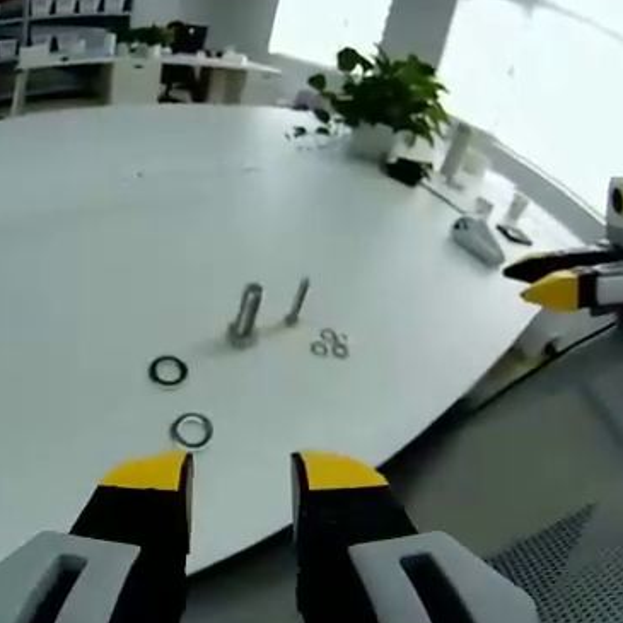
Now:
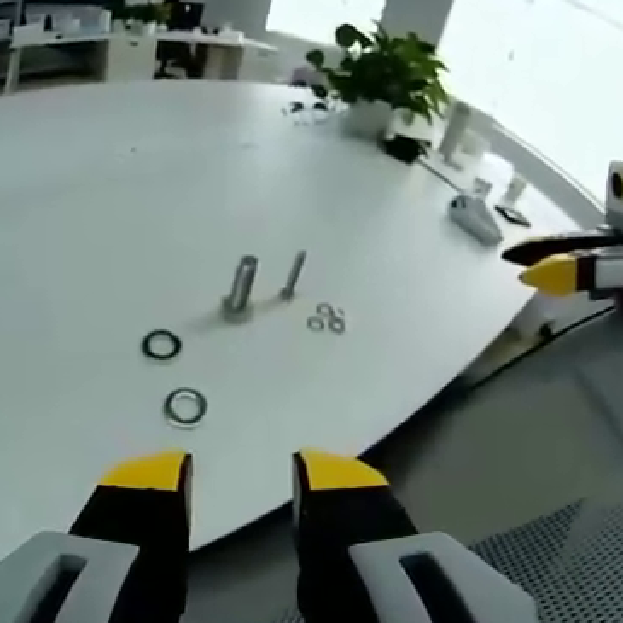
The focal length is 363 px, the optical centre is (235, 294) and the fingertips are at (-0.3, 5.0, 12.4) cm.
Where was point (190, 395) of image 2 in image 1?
[196, 420]
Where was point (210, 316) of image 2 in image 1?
[216, 342]
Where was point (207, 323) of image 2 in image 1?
[213, 348]
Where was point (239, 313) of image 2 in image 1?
[245, 338]
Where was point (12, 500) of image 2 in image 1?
[18, 517]
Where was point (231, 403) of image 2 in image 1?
[237, 427]
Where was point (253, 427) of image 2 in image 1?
[258, 450]
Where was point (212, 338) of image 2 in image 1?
[218, 364]
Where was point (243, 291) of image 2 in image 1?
[248, 317]
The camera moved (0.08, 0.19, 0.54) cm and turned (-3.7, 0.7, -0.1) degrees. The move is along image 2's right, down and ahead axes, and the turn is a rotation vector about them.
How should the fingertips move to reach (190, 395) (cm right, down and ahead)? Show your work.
Match in image 1: (196, 420)
Lens distortion: small
Corrected for the turn = (196, 420) rotated by (3.7, -0.7, 0.1) degrees = (192, 394)
Shift in x = 192 - 190 = 2 px, too small to triangulate
Depth: about 28.8 cm
Right of the camera: about -3.7 cm
Down from the camera: about 8.4 cm
Offset = (right, down, depth) - fingertips = (-3.7, 8.4, 28.8) - (-0.3, 5.0, 12.4) = (-3.4, 3.4, 16.4) cm
Between the fingers? no
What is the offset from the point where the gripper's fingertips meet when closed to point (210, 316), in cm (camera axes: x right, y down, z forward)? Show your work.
Match in image 1: (216, 342)
Lens distortion: small
Corrected for the turn = (216, 342) rotated by (3.7, -0.7, 0.1) degrees = (212, 318)
Shift in x = 212 - 210 = 2 px, too small to triangulate
Depth: about 35.4 cm
Right of the camera = (x - centre x) * depth / focal length = (210 - 235) * 35.4 / 363 = -2.4 cm
Down from the camera = (y - centre y) * depth / focal length = (316 - 294) * 35.4 / 363 = 2.1 cm
Offset = (right, down, depth) - fingertips = (-2.4, 2.1, 35.4) - (-0.3, 5.0, 12.4) = (-2.1, -2.9, 23.0) cm
Between the fingers? no
